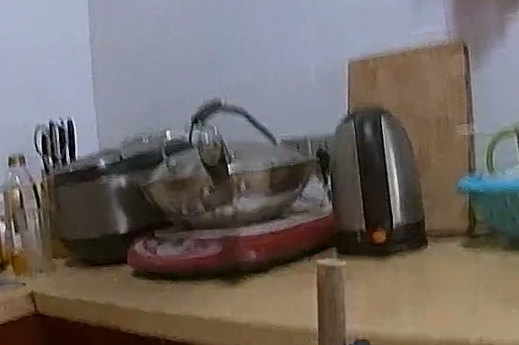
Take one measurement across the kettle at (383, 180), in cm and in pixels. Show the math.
Actual size ≈ 13.6 cm
Opposite edges: (332, 185), (418, 178)
Apparent size = √((418 - 332)² + (185 - 178)²) = 86 px
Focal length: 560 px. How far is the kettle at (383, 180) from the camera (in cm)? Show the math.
Distance = focal length · actual size / apparent size = 560 · 13.6 / 86 = 88.6 cm
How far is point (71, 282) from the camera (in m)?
0.931
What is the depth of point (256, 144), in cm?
93.5
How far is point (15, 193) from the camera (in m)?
1.093
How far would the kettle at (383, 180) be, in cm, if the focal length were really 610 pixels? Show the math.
Distance = focal length · actual size / apparent size = 610 · 13.6 / 86 = 96.5 cm
